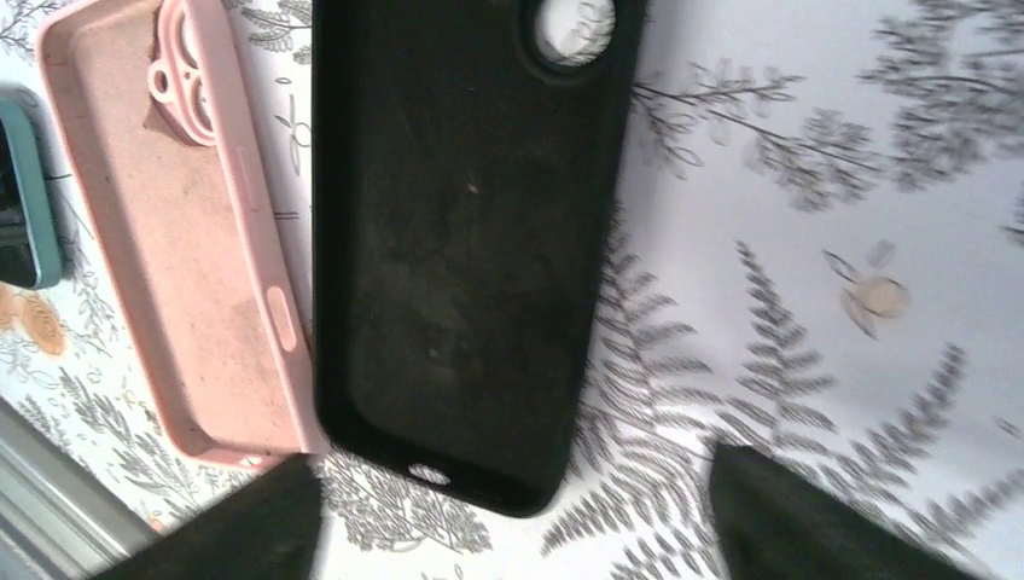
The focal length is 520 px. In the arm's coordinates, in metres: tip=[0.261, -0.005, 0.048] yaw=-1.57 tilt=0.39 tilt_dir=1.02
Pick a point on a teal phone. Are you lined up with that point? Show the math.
Teal phone: pixel (30, 248)
Going straight down, the gripper lands at: (577, 394)
Error right in the picture: about -0.209 m
Error up in the picture: about 0.030 m
Picture right, in the arm's axes = (cos(yaw), sin(yaw)) = (cos(-1.57), sin(-1.57)) = (0.001, -1.000)
Picture up, in the arm's axes = (-sin(yaw), cos(yaw)) = (1.000, 0.001)
Move = error right * picture right + error up * picture up = -0.209 * (0.001, -1.000) + 0.030 * (1.000, 0.001) = (0.030, 0.209) m
Target = tip + move = (0.261, -0.005) + (0.030, 0.209) = (0.291, 0.204) m
Length of the move = sqrt(0.030^2 + 0.209^2) = 0.211 m
Lined up (within 0.02 m)? 0.211 >= 0.02, so no
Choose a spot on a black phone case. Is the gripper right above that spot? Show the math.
Black phone case: pixel (467, 129)
Going straight down, the gripper lands at: (577, 394)
Error right in the picture: about -0.028 m
Error up in the picture: about 0.065 m
Picture right, in the arm's axes = (cos(yaw), sin(yaw)) = (cos(-1.57), sin(-1.57)) = (0.001, -1.000)
Picture up, in the arm's axes = (-sin(yaw), cos(yaw)) = (1.000, 0.001)
Move = error right * picture right + error up * picture up = -0.028 * (0.001, -1.000) + 0.065 * (1.000, 0.001) = (0.065, 0.028) m
Target = tip + move = (0.261, -0.005) + (0.065, 0.028) = (0.326, 0.023) m
Length of the move = sqrt(0.065^2 + 0.028^2) = 0.071 m
Lined up (within 0.02 m)? 0.071 >= 0.02, so no
